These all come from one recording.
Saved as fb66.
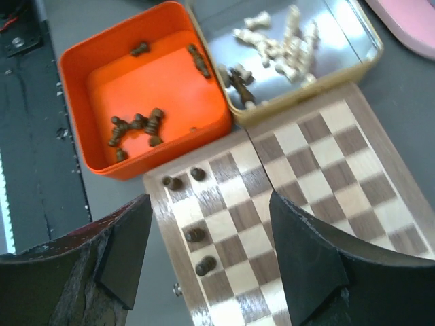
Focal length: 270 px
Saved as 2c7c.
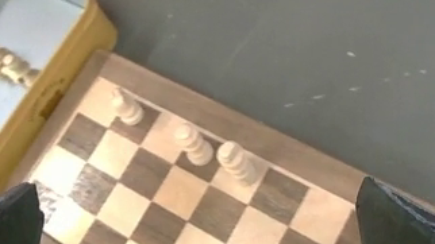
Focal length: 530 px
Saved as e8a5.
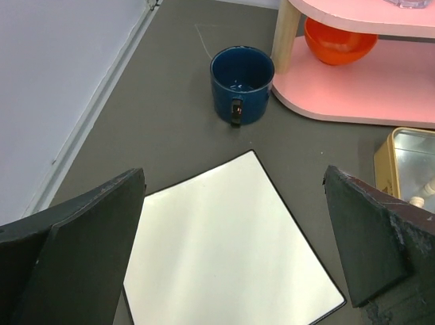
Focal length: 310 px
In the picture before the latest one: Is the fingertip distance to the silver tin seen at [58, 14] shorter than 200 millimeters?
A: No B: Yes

A

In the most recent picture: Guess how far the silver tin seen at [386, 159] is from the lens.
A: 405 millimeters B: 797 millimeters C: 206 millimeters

A

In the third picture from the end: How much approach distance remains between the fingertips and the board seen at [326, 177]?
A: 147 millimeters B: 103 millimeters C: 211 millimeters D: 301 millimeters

B

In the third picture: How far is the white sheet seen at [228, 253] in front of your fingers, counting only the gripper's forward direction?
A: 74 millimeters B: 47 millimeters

B

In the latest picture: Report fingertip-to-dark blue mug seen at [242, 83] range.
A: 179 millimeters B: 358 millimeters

B

